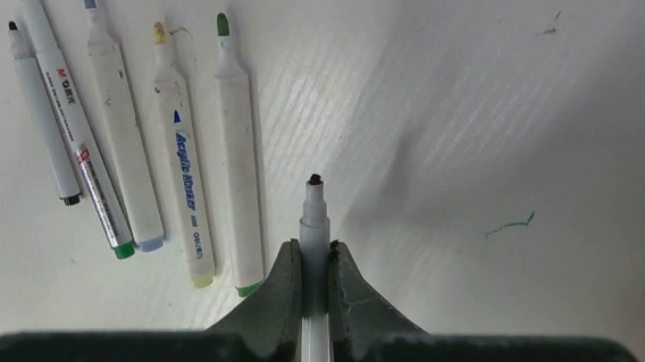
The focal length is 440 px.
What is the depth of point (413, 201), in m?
0.151
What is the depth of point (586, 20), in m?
0.112
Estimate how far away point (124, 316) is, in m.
0.251
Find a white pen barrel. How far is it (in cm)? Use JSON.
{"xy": [26, 68], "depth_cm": 19.8}
